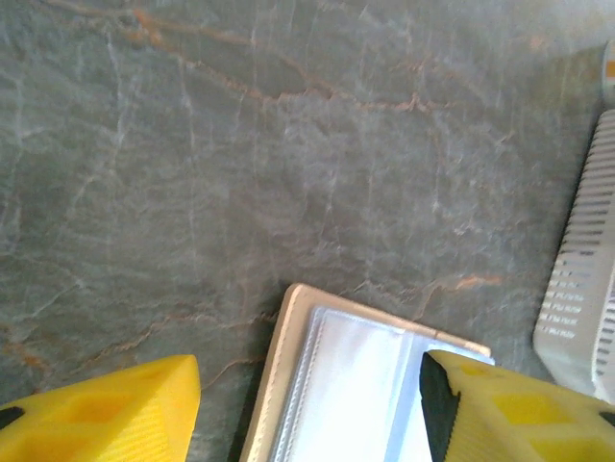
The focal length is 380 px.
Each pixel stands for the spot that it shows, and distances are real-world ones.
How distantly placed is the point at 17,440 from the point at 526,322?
300 mm

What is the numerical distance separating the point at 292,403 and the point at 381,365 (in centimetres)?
4.7

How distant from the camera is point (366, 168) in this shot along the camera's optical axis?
161mm

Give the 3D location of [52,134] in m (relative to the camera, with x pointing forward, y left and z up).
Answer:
(0.092, 0.061, 0.024)

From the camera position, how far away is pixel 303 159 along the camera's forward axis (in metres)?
0.140

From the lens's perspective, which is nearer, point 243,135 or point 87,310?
point 87,310

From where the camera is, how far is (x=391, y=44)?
16.9 cm

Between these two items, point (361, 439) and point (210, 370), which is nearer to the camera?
point (210, 370)

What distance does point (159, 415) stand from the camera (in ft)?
0.239

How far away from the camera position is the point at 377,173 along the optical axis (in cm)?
16.5

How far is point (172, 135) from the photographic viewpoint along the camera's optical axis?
0.110 m

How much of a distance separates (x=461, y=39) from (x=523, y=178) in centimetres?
11.0

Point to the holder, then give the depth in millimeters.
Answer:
(288, 375), 129 millimeters

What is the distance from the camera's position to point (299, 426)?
5.08 inches

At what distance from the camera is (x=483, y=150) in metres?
0.224

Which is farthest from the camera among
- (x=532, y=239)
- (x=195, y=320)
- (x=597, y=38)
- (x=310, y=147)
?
(x=597, y=38)

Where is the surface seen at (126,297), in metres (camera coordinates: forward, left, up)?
(0.104, 0.049, -0.018)

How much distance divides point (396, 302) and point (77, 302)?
131mm
